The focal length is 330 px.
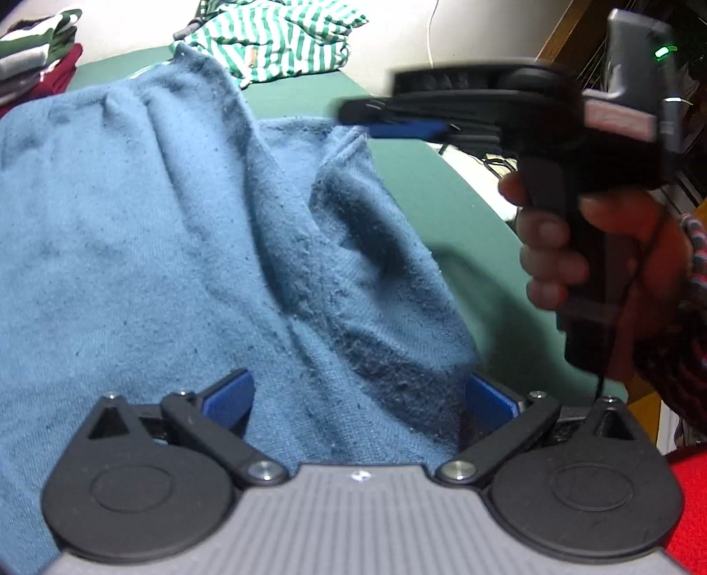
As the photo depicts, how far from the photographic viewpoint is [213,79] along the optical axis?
266 millimetres

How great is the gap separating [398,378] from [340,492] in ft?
0.365

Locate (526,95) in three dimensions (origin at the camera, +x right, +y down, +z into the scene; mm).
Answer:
(59, -71, 93)

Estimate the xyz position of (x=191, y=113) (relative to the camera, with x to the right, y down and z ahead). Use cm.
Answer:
(-16.8, -17.5, 25.8)

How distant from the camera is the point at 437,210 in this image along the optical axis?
287mm

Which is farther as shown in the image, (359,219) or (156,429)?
(359,219)

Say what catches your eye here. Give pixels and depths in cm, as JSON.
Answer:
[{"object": "blue garment", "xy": [154, 220], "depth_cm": 17.8}]

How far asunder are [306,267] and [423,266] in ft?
0.224

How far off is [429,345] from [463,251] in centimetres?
11.9

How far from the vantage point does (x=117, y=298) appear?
14.3 centimetres

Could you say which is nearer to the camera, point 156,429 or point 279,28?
point 156,429

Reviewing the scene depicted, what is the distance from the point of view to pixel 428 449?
15.5 cm

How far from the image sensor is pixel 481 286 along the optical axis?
246mm

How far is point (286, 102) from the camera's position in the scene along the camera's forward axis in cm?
33.0

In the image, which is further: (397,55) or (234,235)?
(397,55)

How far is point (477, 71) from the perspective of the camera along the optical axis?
103 mm

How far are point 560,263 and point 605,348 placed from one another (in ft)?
0.178

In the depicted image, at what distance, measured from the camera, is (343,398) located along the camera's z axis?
15.5cm
